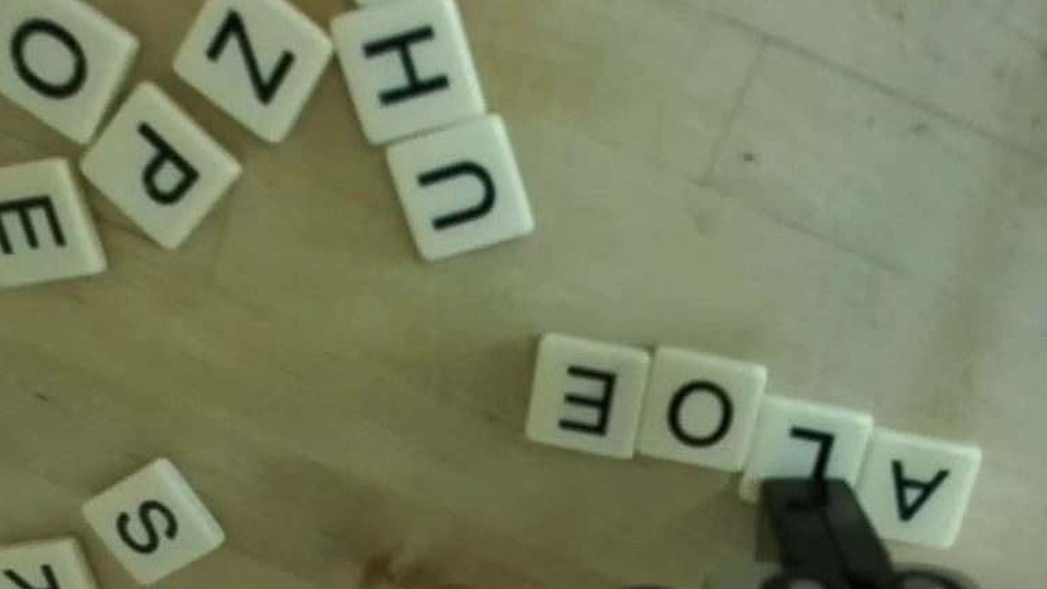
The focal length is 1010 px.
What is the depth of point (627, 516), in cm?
17.9
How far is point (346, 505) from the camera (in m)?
0.182
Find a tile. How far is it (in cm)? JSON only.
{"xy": [398, 42], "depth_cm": 14.9}
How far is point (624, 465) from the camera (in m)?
0.176
